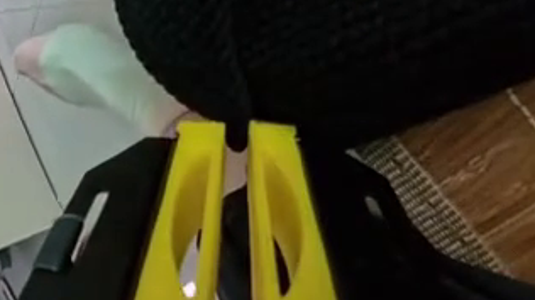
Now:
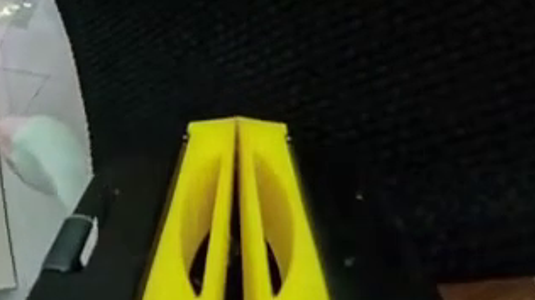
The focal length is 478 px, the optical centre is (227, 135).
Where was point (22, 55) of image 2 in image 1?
out of view
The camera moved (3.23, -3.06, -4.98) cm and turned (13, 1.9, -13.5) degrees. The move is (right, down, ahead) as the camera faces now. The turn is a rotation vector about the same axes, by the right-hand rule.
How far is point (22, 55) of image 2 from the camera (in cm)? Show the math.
In image 1: out of view, so can't triangulate
Depth ≈ 189.1 cm
